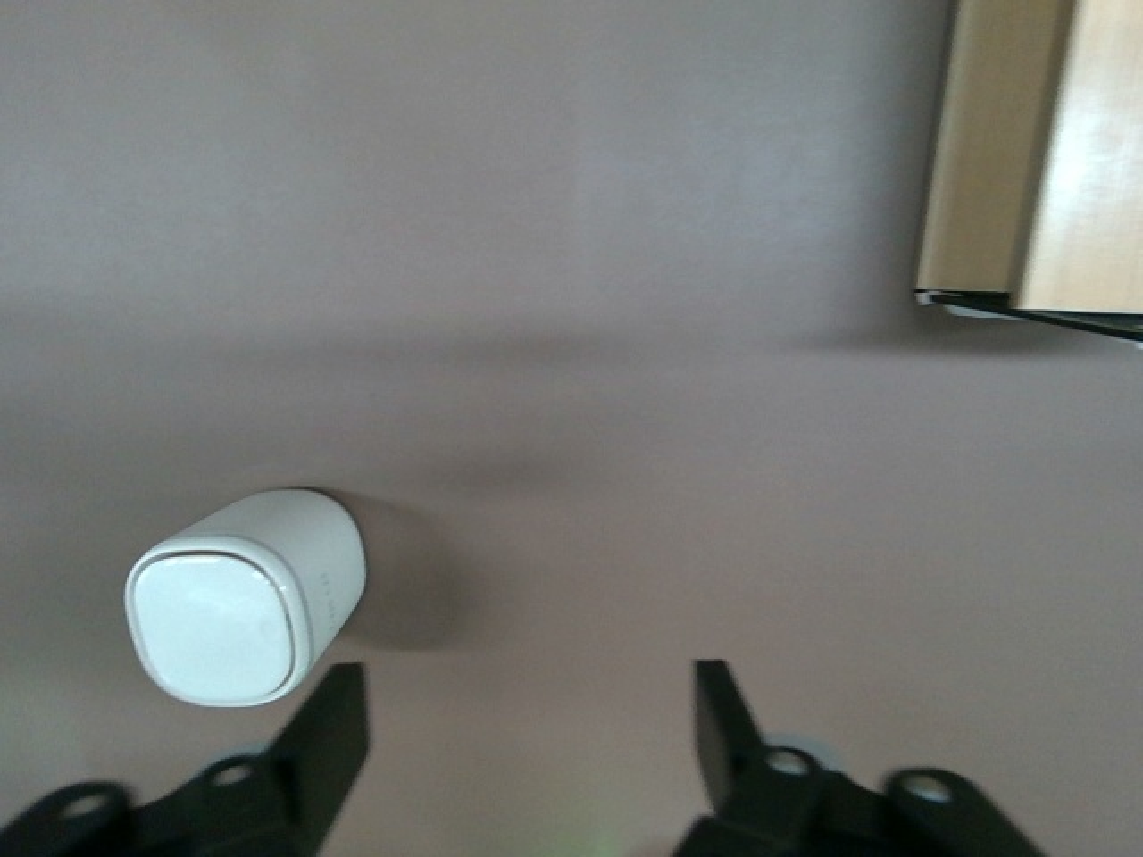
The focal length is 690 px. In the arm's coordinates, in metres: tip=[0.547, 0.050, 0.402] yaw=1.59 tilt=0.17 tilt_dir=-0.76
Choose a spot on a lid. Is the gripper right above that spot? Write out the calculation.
Lid: pixel (211, 632)
Going straight down, the gripper lands at: (630, 370)
Gap right in the picture ≈ -0.287 m
Gap up in the picture ≈ -0.162 m
Picture right, in the arm's axes = (cos(yaw), sin(yaw)) = (cos(1.59), sin(1.59)) = (-0.019, 1.000)
Picture up, in the arm's axes = (-sin(yaw), cos(yaw)) = (-1.000, -0.019)
Move = gap right × picture right + gap up × picture up = -0.287 × (-0.019, 1.000) + (-0.162) × (-1.000, -0.019) = (0.167, -0.284) m
Target = tip + move = (0.547, 0.050) + (0.167, -0.284) = (0.714, -0.234) m
Length of the move = √(0.167² + (-0.284)²) = 0.329 m
Lined up (within 0.02 m)? 0.329 ≥ 0.02, so no
